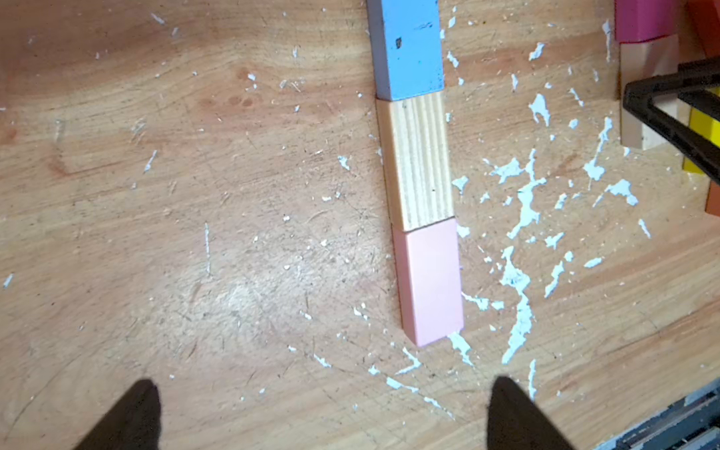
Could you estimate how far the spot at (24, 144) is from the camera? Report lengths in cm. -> I'd estimate 15.2cm.
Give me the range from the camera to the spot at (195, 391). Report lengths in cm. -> Maybe 21.3cm.
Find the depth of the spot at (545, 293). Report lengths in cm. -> It's 29.4cm away.
